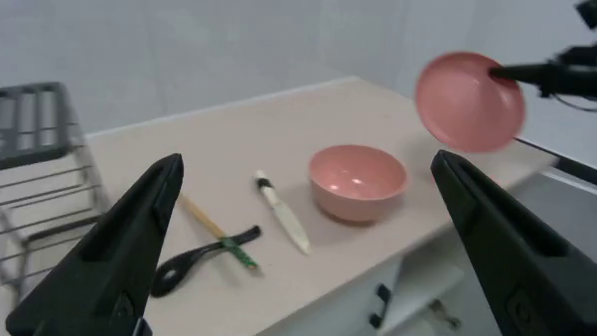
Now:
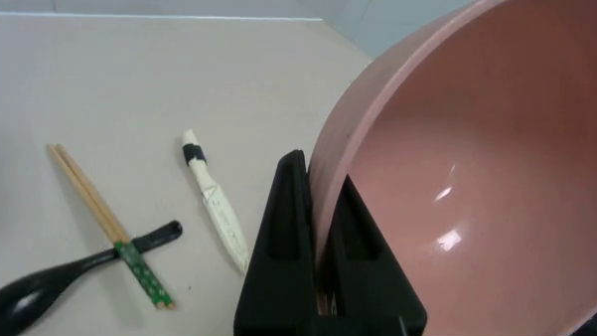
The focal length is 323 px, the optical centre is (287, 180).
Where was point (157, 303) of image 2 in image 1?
[249, 267]
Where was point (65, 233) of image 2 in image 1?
[187, 239]
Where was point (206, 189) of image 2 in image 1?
[275, 205]
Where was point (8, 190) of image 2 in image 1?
hidden
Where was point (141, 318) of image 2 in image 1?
[240, 283]
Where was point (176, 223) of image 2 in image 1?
[257, 227]
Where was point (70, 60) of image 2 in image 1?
[176, 141]
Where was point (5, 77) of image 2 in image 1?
[141, 158]
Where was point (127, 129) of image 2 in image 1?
[217, 176]
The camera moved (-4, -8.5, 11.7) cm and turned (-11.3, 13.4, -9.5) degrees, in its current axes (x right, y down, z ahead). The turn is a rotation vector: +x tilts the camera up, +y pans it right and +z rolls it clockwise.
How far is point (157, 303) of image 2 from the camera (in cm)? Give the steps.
Match in image 1: (249, 267)
Lens distortion: small
With the camera's turn undone = (249, 267) rotated by (11.3, -13.4, 9.5) degrees = (162, 191)
Shift in y = 191 - 303 = -112 px
Pixels from centre = 191 - 180 = 11 px
Depth = (focal length * move down - pixels from centre * move ahead) / shift = (323 * (-8.5) - 11 * 11.7) / (-112) = (-2745.5 - 128.7) / (-112) = -2874.2 / (-112) = 25.7 cm
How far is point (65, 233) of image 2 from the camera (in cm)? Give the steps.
Match in image 1: (187, 239)
Lens distortion: small
With the camera's turn undone = (187, 239) rotated by (11.3, -13.4, 9.5) degrees = (94, 152)
Shift in y = 152 - 233 = -81 px
Pixels from centre = 152 - 180 = -28 px
Depth = (focal length * move down - pixels from centre * move ahead) / shift = (323 * (-8.5) - (-28) * 11.7) / (-81) = (-2745.5 - (-327.6)) / (-81) = -2417.9 / (-81) = 29.9 cm
